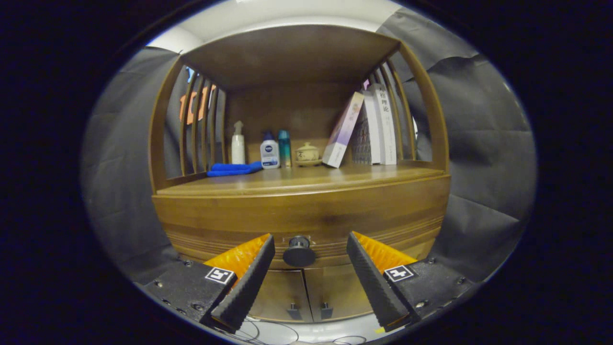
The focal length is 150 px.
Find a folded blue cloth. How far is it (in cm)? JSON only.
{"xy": [233, 168], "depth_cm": 40.5}
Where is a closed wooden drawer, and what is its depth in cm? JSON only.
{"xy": [306, 223], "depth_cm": 18.2}
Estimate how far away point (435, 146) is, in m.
0.20
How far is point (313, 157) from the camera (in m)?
0.46
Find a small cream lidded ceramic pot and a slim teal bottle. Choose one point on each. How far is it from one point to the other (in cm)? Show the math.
Small cream lidded ceramic pot: at (306, 154), depth ≈ 45.5 cm
Slim teal bottle: at (284, 148), depth ≈ 49.2 cm
Offset across the image ≈ 7.8 cm
Depth offset = 49.2 - 45.5 = 3.7 cm
Total distance = √(offset across the image² + depth offset²) = √(7.8² + 3.7²) = 8.6 cm
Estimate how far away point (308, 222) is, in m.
0.18
